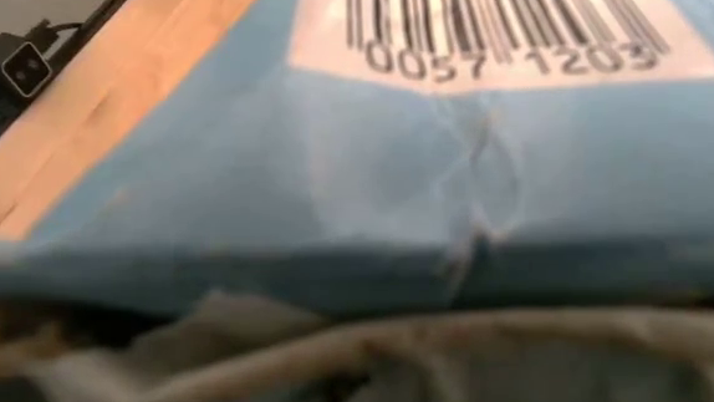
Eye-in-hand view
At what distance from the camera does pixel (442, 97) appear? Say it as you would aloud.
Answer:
seven centimetres
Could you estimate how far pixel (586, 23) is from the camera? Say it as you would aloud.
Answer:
seven centimetres
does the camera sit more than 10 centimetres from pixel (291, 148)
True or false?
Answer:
false
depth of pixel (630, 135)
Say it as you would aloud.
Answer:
six centimetres
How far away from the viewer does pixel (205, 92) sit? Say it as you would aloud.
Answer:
seven centimetres
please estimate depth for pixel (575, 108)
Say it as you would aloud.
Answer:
six centimetres
